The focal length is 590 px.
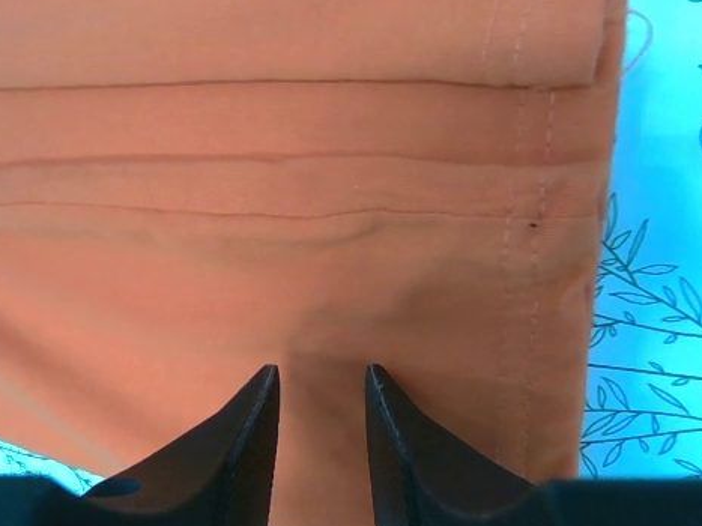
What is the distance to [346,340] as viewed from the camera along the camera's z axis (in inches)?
5.95

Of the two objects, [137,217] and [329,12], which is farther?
[137,217]

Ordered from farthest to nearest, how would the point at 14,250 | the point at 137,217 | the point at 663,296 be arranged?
the point at 14,250 > the point at 137,217 > the point at 663,296

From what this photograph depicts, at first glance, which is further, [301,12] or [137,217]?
[137,217]

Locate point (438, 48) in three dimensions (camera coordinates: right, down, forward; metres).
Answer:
(0.018, -0.044, 0.126)

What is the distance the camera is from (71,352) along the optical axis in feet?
0.625

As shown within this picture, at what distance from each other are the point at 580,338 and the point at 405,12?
3.10 inches

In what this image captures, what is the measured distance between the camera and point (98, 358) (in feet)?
0.613

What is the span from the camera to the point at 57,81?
172mm

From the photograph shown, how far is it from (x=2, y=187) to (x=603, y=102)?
0.171m

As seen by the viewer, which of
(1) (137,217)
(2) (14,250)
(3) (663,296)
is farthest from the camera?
(2) (14,250)

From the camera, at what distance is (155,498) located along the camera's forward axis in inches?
2.63

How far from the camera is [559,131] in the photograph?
0.124 meters

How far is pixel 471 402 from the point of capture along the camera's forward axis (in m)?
0.141

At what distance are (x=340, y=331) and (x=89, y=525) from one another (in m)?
0.113

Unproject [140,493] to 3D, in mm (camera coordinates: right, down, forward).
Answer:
(-25, 28, 69)

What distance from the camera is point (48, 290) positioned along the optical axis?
0.188 m

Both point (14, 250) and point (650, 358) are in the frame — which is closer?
point (650, 358)

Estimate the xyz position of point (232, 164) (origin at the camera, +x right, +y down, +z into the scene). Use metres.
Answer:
(-0.031, -0.025, 0.153)

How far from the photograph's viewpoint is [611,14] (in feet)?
0.382

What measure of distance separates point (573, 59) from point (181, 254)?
108mm

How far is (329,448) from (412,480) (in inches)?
3.37
